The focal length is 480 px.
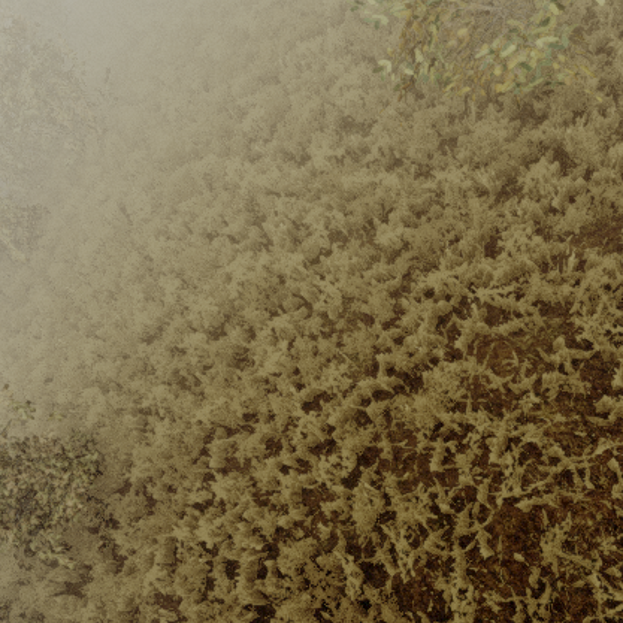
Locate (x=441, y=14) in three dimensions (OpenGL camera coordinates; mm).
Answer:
(1455, 3407, -6028)

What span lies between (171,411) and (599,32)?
8.55 meters

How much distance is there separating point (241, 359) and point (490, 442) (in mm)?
4205

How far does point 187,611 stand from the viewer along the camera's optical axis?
20.6 ft

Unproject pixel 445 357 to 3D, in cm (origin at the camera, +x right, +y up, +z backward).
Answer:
(169, -62, -632)

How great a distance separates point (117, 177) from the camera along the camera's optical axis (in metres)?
12.5

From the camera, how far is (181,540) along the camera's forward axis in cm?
691

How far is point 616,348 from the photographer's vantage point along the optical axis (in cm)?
517

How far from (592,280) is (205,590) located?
20.9 feet

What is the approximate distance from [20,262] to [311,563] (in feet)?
41.2

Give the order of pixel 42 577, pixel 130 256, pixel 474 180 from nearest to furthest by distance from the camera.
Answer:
pixel 474 180, pixel 42 577, pixel 130 256

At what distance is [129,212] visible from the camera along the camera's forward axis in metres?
11.7

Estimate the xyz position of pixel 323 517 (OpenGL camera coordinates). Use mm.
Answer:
(139, -2716, -6123)

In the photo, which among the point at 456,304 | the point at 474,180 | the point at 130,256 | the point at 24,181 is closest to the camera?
the point at 456,304

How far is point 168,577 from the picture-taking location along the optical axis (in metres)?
6.58

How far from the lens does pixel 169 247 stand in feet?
33.2

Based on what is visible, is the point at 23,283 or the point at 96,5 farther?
the point at 96,5

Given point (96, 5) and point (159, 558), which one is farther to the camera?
point (96, 5)

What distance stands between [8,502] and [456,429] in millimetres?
6102

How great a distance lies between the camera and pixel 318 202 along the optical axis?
8.36 meters

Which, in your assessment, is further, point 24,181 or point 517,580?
point 24,181

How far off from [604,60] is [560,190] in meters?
2.20

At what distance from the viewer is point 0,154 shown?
1374cm
